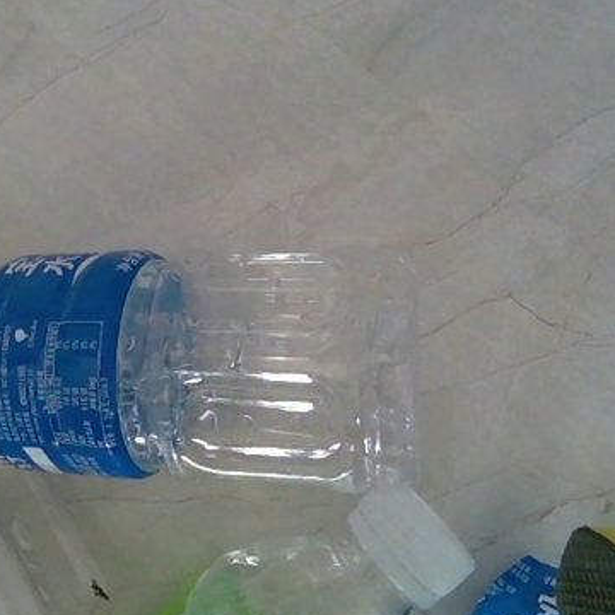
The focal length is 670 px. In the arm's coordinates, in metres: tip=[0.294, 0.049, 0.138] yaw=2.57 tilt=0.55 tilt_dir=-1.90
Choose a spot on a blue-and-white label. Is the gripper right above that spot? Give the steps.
Blue-and-white label: at (40, 388)
Going straight down, the gripper lands at: (267, 480)
Error right in the image ≈ -0.056 m
Error up in the image ≈ 0.022 m
Image right, in the arm's axes = (cos(yaw), sin(yaw)) = (cos(2.57), sin(2.57)) = (-0.841, 0.541)
Image up, in the arm's axes = (-sin(yaw), cos(yaw)) = (-0.541, -0.841)
Move = error right * image right + error up * image up = -0.056 * (-0.841, 0.541) + 0.022 * (-0.541, -0.841) = (0.035, -0.049) m
Target = tip + move = (0.294, 0.049) + (0.035, -0.049) = (0.329, 0.000) m
Distance to move = sqrt(0.035^2 + (-0.049)^2) = 0.060 m
Lined up (within 0.02 m)? 0.060 >= 0.02, so no
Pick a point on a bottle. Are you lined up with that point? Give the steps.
Bottle: at (118, 363)
Going straight down, the gripper lands at: (267, 480)
Error right in the image ≈ -0.035 m
Error up in the image ≈ 0.029 m
Image right, in the arm's axes = (cos(yaw), sin(yaw)) = (cos(2.57), sin(2.57)) = (-0.841, 0.541)
Image up, in the arm's axes = (-sin(yaw), cos(yaw)) = (-0.541, -0.841)
Move = error right * image right + error up * image up = -0.035 * (-0.841, 0.541) + 0.029 * (-0.541, -0.841) = (0.014, -0.043) m
Target = tip + move = (0.294, 0.049) + (0.014, -0.043) = (0.308, 0.006) m
Distance to move = sqrt(0.014^2 + (-0.043)^2) = 0.045 m
Lined up (within 0.02 m)? 0.045 >= 0.02, so no
